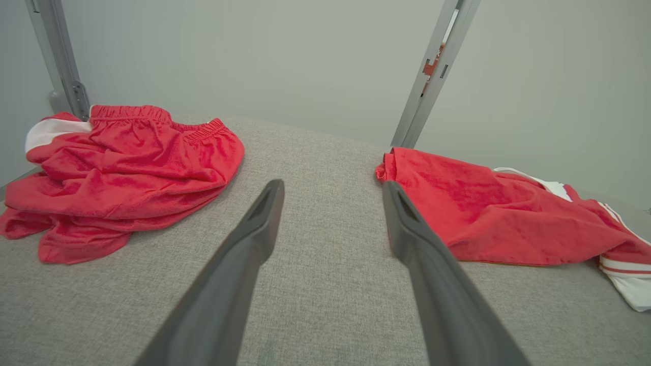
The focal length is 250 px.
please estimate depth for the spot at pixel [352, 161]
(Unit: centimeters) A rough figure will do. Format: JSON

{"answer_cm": 36}

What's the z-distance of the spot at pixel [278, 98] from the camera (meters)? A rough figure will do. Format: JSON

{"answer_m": 0.70}

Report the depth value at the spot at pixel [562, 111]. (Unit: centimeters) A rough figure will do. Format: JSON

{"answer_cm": 67}

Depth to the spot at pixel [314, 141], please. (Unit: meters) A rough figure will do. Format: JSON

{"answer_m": 0.39}

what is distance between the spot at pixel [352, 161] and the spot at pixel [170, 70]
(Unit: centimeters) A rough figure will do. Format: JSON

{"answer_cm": 63}

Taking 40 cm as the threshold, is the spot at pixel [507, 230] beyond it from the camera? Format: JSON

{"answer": false}

